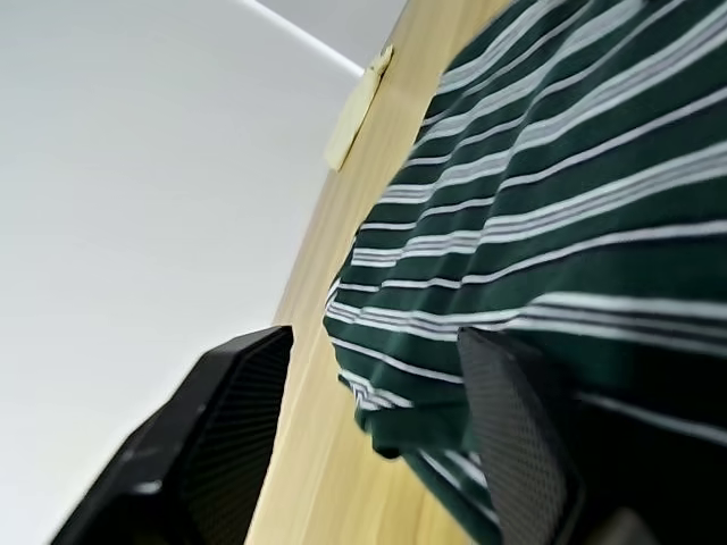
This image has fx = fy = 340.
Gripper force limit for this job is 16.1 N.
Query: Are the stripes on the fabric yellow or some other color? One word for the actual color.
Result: White
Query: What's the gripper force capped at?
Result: 16.1 N
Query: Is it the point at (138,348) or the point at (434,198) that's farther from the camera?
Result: The point at (138,348) is farther.
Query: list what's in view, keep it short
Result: Striped fabric, wood-look surface, pale object, black gripper fingers
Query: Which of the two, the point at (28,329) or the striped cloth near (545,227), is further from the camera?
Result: Looks like the point at (28,329).
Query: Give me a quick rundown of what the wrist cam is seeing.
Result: A dark green fabric with white stripes lies loosely on a light wood-look surface, with the black gripper fingers in the foreground. A pale, cream-colored object sits near the far edge of the surface, and a plain whitish area fills the left side. The view is tilted quite a bit.
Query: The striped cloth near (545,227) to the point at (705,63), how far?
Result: Around 58 millimeters.
